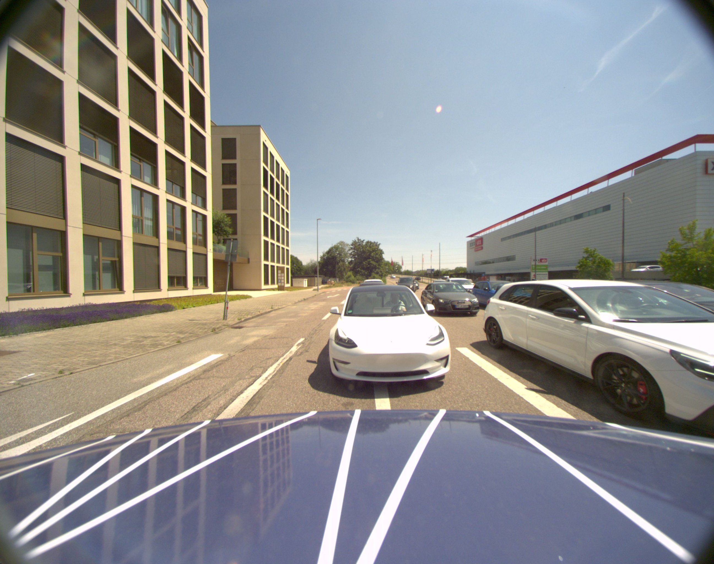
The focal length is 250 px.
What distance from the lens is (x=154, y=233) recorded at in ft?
56.4

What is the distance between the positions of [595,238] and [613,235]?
5411mm

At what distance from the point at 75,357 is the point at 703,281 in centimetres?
4522

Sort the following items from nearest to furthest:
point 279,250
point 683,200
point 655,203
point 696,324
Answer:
point 696,324 < point 279,250 < point 683,200 < point 655,203

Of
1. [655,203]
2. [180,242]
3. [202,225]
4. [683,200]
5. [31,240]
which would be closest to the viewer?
[31,240]

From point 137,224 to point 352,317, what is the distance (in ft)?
58.2

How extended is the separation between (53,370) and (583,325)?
9.53 metres

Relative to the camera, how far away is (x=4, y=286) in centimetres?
979

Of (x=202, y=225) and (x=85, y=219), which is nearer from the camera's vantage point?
(x=85, y=219)

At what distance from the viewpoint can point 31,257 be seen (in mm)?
12145

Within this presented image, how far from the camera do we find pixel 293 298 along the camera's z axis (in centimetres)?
2373

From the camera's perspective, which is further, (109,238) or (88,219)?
(109,238)

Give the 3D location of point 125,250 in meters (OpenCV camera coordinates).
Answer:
(-13.73, -2.00, 14.80)

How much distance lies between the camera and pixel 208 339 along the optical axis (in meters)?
8.30

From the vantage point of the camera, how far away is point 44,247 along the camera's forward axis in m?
11.5

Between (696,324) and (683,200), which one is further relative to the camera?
(683,200)

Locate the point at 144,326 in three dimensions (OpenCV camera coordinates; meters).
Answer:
(-8.22, 1.62, 9.64)

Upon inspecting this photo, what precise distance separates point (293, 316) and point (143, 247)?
11.9 meters

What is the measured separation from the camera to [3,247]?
9.75 m

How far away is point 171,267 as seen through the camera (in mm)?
18563

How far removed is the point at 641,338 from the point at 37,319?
1546 cm

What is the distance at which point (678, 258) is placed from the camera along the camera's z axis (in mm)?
25662

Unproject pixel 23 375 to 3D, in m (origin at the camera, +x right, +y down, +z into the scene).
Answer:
(-6.53, 1.77, 4.89)
